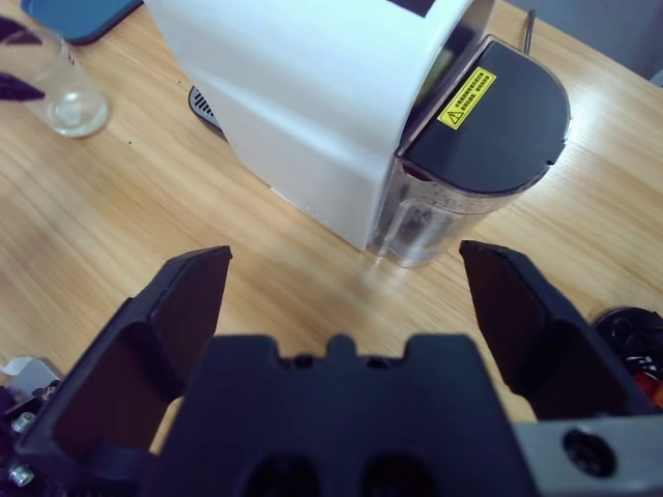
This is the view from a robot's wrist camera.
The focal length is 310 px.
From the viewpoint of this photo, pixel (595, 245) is 32.6 cm away.
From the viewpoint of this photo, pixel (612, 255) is 32.4 cm away.
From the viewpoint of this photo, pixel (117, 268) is 31.5 cm away.
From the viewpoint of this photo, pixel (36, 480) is 23.6 cm away.
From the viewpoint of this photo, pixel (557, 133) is 16.4 cm away.
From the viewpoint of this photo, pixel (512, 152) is 16.1 cm away.
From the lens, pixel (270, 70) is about 17.0 cm away.
